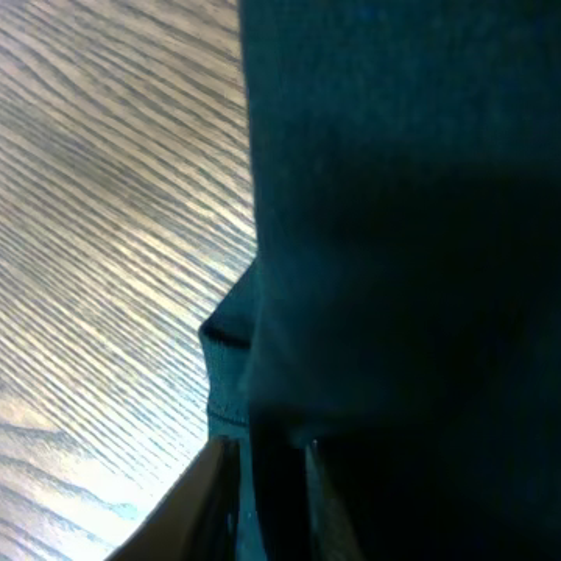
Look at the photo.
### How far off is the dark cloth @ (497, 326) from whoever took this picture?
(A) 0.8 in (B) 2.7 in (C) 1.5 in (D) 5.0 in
(D)

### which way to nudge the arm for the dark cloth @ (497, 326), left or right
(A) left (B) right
(B)

